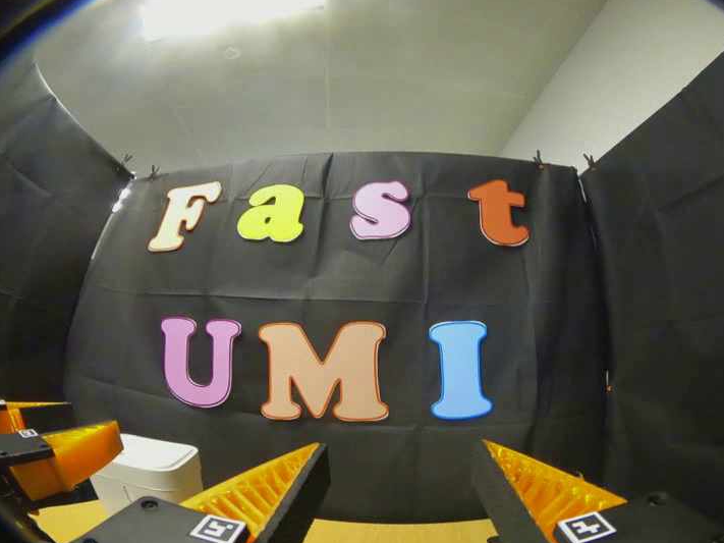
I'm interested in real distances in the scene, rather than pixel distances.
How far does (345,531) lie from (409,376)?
511mm

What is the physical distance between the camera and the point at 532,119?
6.537ft

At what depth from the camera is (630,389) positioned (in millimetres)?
631

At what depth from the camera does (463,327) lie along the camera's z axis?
82.4cm

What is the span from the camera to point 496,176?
3.639 ft

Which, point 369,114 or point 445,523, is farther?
point 369,114

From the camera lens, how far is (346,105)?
94.56 inches

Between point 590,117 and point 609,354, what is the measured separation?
1391 millimetres

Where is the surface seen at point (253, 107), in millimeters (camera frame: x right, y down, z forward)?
(-927, -1587, 2396)

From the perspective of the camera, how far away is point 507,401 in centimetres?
72.1

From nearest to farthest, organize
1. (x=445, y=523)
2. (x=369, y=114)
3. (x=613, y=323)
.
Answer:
(x=445, y=523) < (x=613, y=323) < (x=369, y=114)

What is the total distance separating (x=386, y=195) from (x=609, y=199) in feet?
2.548

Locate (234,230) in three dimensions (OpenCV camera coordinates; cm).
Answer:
(-43.8, -17.3, 110.2)

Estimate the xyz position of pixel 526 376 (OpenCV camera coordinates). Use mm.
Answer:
(420, 291, 740)

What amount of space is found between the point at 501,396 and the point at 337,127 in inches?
104.44

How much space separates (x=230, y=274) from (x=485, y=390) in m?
0.838

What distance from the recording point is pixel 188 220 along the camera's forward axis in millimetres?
1177

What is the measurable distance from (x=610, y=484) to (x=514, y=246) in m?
0.864

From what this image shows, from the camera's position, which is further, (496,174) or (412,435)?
(496,174)

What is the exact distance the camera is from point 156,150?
2735mm

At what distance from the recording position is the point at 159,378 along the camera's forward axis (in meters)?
0.890

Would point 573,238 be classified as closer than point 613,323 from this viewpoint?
No

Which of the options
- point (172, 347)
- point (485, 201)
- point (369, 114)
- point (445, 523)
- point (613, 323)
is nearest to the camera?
point (445, 523)
